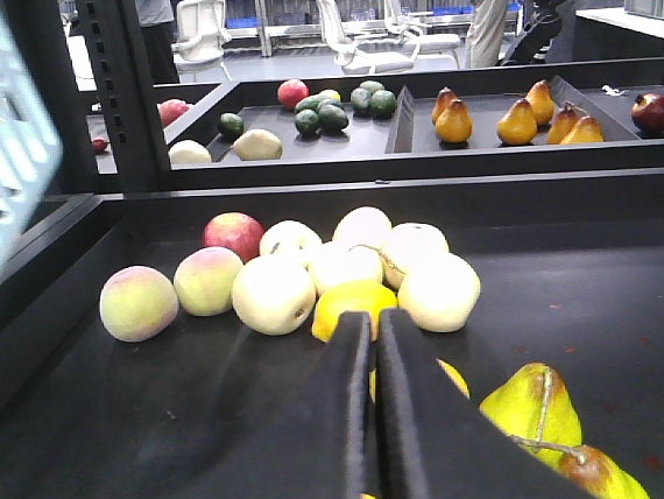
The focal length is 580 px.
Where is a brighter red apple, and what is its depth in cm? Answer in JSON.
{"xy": [654, 110], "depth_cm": 111.6}
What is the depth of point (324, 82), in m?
1.565
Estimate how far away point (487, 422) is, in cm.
7.8
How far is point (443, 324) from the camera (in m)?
0.570
